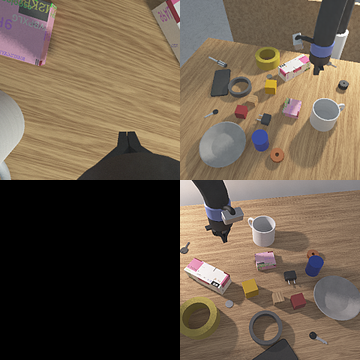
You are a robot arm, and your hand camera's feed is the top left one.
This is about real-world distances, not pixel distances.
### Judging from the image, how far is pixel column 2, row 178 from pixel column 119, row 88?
16.6 cm

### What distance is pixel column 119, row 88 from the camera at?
23.4 cm

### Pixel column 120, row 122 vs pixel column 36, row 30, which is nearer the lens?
pixel column 36, row 30

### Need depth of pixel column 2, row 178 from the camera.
23.6 cm

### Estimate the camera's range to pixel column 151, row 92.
23.3 cm

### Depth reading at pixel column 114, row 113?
24.1 cm

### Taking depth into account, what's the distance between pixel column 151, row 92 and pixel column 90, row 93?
7.0 cm

